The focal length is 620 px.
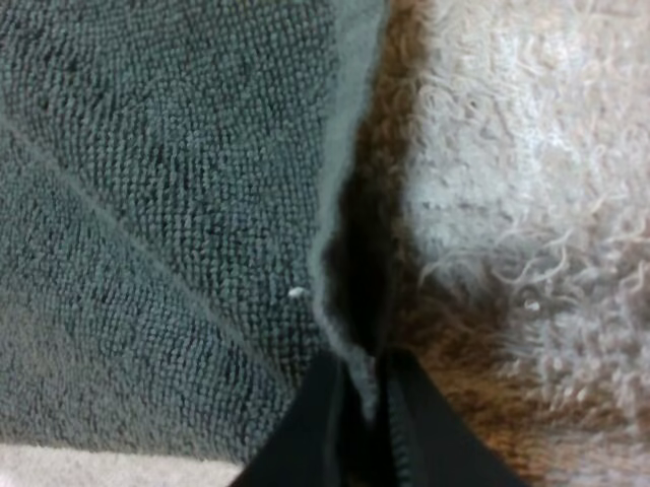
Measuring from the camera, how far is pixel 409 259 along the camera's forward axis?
118 millimetres

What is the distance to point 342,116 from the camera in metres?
0.122

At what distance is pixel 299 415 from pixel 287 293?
4.8cm

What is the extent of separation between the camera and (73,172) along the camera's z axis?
0.470 ft

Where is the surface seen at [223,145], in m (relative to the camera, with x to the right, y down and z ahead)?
(-0.023, -0.023, 0.134)

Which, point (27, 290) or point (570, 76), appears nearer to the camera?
point (570, 76)

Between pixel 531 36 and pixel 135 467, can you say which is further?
pixel 135 467

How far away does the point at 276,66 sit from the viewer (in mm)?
129

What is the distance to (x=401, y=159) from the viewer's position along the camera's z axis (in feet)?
0.391

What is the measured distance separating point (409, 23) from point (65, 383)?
112 millimetres

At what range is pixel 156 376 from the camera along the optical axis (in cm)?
13.9

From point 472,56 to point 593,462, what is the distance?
0.252 feet

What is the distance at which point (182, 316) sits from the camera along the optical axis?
0.138 meters

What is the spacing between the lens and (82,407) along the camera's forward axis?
0.147m

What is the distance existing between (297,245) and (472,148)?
1.59 inches

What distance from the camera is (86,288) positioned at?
146 mm

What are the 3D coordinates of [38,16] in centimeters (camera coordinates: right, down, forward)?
(-6.8, -5.5, 14.3)

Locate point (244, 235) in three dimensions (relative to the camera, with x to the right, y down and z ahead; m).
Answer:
(-0.019, -0.004, 0.132)

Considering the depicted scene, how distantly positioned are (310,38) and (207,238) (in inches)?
1.85

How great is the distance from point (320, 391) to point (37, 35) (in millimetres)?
111
